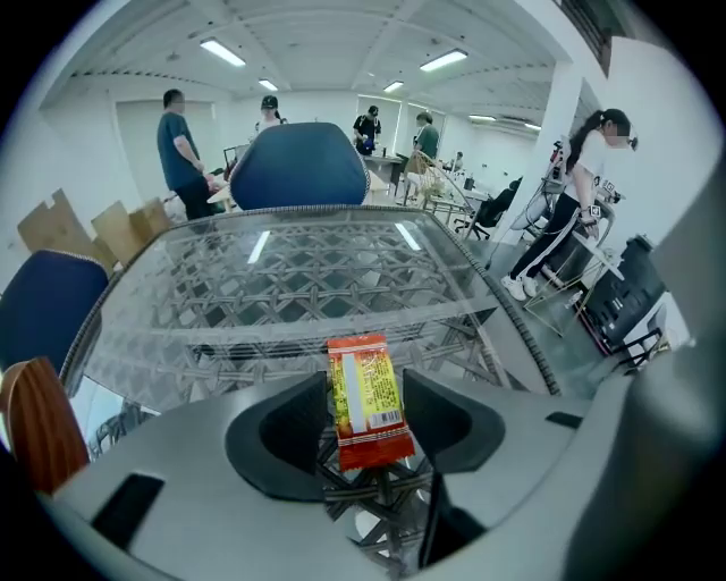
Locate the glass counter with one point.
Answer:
(284, 272)

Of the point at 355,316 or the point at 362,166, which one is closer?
the point at 355,316

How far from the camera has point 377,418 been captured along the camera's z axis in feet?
0.291

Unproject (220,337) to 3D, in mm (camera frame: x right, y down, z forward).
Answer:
(-136, 46, 130)

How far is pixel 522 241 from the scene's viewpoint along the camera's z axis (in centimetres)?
193.0

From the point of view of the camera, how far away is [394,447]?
0.077m

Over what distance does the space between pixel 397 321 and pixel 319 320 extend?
7.3cm

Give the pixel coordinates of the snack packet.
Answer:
[363,400]

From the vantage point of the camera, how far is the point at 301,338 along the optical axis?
14.0 centimetres

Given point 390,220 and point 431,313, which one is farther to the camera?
point 390,220

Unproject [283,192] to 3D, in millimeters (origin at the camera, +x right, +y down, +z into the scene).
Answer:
(-271, -319, 489)

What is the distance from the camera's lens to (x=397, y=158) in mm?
2917

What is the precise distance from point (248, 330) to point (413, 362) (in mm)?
149

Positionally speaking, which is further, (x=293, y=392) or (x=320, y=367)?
(x=320, y=367)

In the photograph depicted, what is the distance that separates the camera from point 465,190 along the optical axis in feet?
4.305

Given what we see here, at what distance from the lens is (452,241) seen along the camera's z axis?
10.23 inches

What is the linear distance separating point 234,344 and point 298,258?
12.8 cm

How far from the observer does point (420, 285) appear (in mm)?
193

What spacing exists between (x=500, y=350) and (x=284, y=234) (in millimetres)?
320
